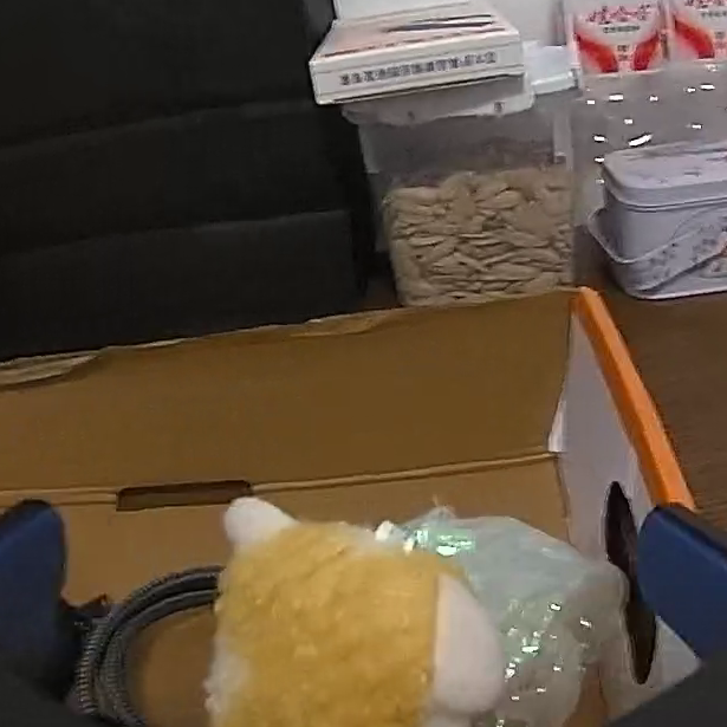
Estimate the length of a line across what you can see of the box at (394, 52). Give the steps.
Real size ≈ 9.6 cm
Opposite edges: (311, 66), (518, 33)
Apparent size = √((518 - 311)² + (66 - 33)²) = 210 px
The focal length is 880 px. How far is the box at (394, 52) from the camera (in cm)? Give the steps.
Depth = focal length · real size / apparent size = 880 · 9.6 / 210 = 40.2 cm
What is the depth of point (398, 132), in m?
0.438
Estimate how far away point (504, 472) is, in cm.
32.7
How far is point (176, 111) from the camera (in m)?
0.460
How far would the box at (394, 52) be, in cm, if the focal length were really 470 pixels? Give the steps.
Depth = focal length · real size / apparent size = 470 · 9.6 / 210 = 21.5 cm
